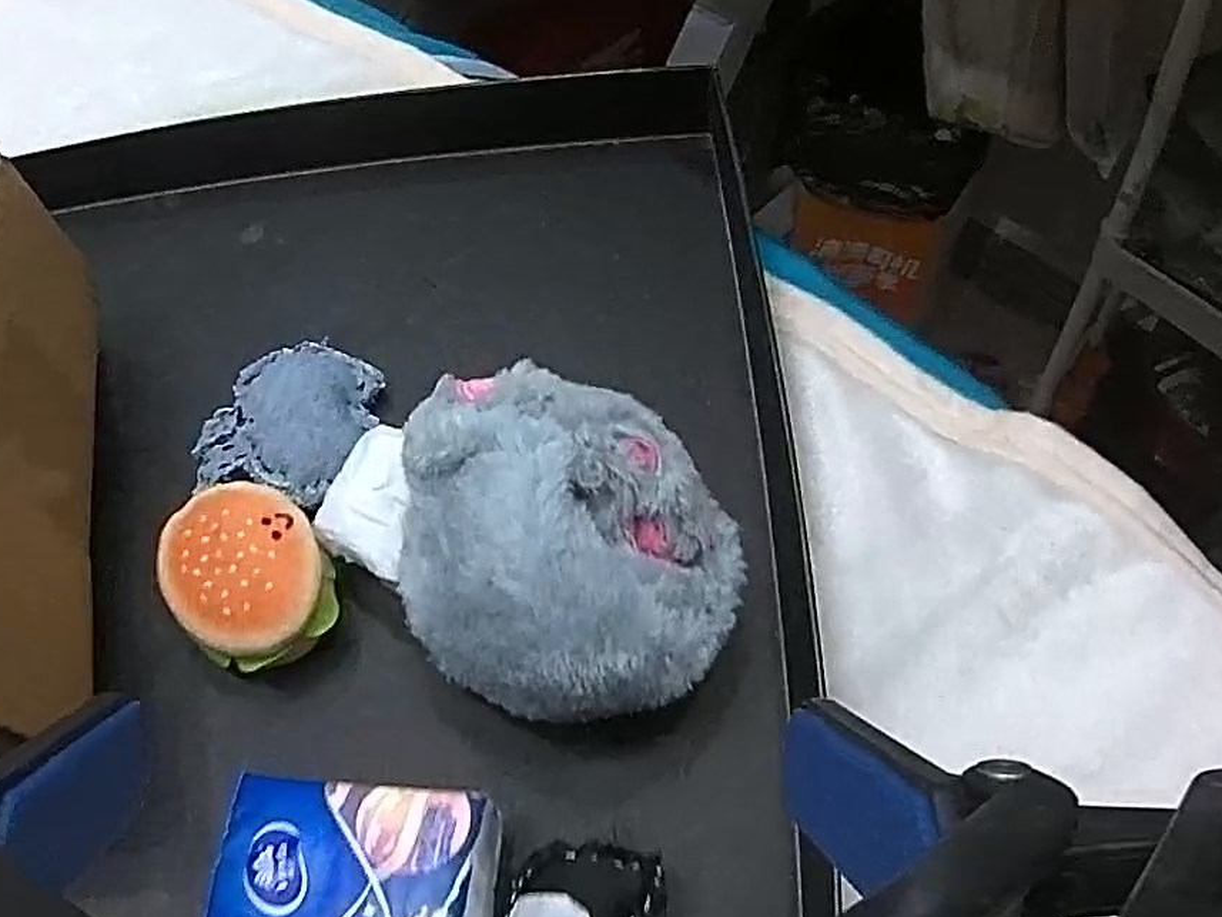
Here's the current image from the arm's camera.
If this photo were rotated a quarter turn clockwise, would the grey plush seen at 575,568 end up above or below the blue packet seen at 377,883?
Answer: below
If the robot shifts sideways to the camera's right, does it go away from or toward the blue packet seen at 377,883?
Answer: away from
